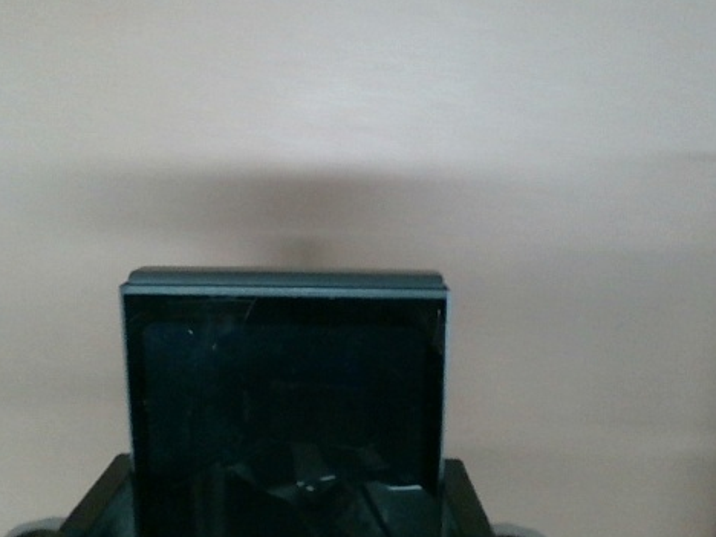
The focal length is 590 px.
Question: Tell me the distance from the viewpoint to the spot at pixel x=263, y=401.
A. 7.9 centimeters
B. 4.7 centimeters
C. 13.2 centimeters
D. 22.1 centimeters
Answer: C

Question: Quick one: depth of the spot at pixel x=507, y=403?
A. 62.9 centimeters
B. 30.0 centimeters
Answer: B

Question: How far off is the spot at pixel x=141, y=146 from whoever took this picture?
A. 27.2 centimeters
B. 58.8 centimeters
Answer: A

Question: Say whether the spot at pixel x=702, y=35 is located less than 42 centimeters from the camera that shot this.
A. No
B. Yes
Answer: B

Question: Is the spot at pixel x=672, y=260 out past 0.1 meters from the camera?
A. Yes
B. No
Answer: A

